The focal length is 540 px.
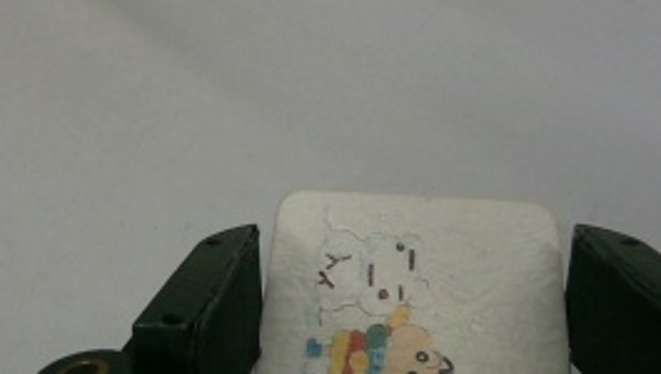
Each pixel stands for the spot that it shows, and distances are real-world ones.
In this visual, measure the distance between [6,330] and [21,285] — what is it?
0.012 m

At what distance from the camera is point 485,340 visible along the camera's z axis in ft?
0.277

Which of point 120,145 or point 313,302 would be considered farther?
point 120,145

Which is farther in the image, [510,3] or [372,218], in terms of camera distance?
[510,3]

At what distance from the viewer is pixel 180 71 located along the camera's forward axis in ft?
0.593

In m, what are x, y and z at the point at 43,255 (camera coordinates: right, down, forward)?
(-0.075, 0.018, 0.145)

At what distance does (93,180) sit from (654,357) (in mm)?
144

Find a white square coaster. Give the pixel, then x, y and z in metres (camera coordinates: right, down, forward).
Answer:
(422, 300), at (0.015, 0.019, 0.088)

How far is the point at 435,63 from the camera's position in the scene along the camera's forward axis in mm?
174

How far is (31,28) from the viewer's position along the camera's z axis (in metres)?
0.199

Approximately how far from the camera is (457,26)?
0.184 metres

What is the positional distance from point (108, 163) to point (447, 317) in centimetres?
11.5

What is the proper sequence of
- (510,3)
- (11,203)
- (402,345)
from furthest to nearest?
1. (510,3)
2. (11,203)
3. (402,345)

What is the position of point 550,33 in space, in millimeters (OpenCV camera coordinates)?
(73, -51, 179)

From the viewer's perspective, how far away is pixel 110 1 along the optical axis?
205mm

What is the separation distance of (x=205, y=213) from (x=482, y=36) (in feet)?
0.349

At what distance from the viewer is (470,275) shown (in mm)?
90

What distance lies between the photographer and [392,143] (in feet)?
0.515
